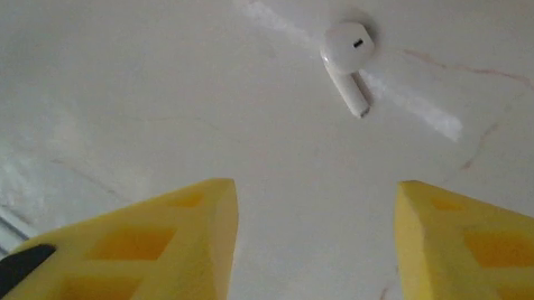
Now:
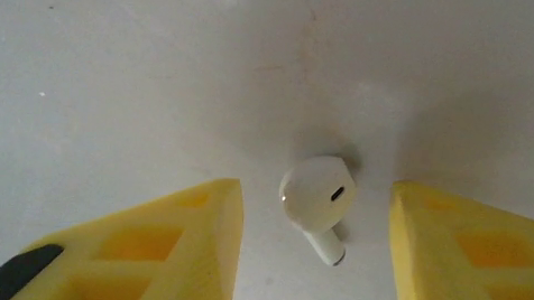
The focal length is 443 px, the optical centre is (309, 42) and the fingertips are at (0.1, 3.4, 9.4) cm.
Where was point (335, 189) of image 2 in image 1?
[357, 39]
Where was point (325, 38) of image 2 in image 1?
out of view
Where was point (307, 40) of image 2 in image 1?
out of view
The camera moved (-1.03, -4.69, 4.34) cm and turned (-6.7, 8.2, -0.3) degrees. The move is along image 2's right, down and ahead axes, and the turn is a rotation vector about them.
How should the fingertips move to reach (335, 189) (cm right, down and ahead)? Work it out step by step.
In image 1: (357, 39)
Lens distortion: small
Without the rotation = (357, 39) rotated by (6.7, -8.2, 0.3) degrees = (294, -13)
Disparity in y = -13 - 189 = -202 px
Pixels from centre = -13 - 42 = -55 px
Depth = (focal length * move down - pixels from centre * move ahead) / disparity = (443 * (-4.69) - (-55) * 4.34) / (-202) = (-2077.67 - (-238.7)) / (-202) = -1838.97 / (-202) = 9.1 cm
Right of the camera = (x - centre x) * depth / focal length = (335 - 309) * 9.1 / 443 = 0.5 cm
Down from the camera = (y - centre y) * depth / focal length = (189 - 42) * 9.1 / 443 = 3.0 cm
Offset = (right, down, depth) - fingertips = (0.5, 3.0, 9.1) - (0.1, 3.4, 9.4) = (0.4, -0.4, -0.3) cm
Would the fingertips close on that exact spot? yes
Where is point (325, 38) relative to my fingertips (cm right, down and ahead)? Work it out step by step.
In image 1: out of view, so can't triangulate
Estimated depth: about 8.4 cm
Right of the camera = (x - centre x) * depth / focal length = (325 - 309) * 8.4 / 443 = 0.3 cm
Down from the camera = (y - centre y) * depth / focal length = (38 - 42) * 8.4 / 443 = -0.1 cm
Offset = (right, down, depth) - fingertips = (0.3, -0.1, 8.4) - (0.1, 3.4, 9.4) = (0.2, -3.5, -1.0) cm
Would the fingertips close on that exact spot? no
